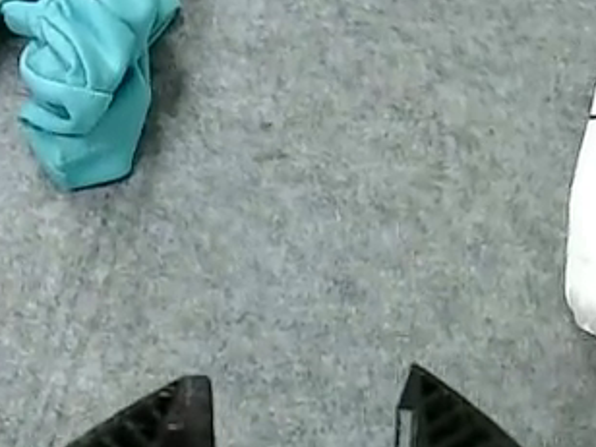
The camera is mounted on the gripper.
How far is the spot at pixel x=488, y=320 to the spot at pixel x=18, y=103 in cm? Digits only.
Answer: 19.2
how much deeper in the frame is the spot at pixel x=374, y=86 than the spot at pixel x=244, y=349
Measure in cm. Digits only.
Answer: 5.0
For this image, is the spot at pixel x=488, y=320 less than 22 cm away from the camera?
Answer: no
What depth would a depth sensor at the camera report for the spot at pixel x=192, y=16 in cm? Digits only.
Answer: 35.5
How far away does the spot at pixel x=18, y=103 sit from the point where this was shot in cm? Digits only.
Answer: 33.2
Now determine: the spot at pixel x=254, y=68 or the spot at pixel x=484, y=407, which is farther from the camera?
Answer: spot at pixel x=254, y=68
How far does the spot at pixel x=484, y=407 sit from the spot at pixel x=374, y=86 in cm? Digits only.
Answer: 13.0
